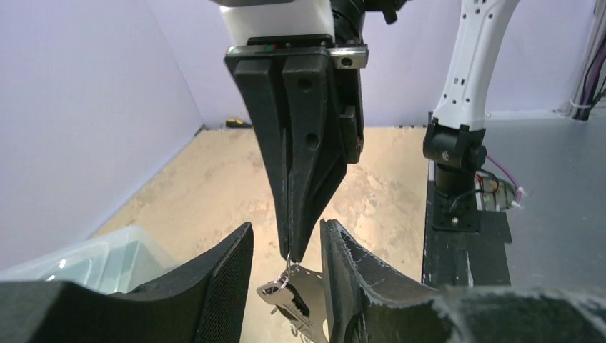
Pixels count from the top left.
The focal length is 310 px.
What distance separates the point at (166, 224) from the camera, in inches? About 26.5in.
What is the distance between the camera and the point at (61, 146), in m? Looks like 0.662m.
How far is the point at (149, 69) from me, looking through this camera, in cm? 85.7cm from the camera.
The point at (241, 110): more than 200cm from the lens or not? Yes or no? No
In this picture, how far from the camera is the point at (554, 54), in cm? It's 62.2cm away.
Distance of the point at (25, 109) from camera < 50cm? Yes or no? No
